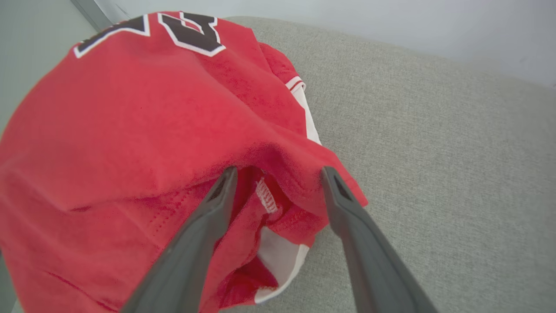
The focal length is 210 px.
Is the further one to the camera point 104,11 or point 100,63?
point 104,11

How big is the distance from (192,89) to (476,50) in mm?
481

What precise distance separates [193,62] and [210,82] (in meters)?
0.022

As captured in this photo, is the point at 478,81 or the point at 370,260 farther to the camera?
the point at 478,81

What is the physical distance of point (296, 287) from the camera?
0.143 metres

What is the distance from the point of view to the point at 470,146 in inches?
6.98

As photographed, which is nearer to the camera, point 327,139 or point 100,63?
point 100,63

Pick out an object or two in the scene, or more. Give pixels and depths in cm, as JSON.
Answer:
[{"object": "garment", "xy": [130, 108], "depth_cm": 10.0}]

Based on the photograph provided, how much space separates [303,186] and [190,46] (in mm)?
109

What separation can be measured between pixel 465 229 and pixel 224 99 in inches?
7.42

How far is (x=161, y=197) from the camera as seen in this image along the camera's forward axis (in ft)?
0.336

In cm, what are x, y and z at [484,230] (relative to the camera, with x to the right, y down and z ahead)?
(15.2, 5.9, 14.8)

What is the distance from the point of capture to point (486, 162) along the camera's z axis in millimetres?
170

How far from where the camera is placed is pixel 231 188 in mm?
92

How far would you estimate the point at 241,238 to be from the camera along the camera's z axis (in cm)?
11.7

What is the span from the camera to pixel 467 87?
211 millimetres

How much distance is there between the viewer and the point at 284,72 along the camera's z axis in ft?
0.672

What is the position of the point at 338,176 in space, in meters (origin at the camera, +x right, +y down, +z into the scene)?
(0.027, 0.012, 0.093)
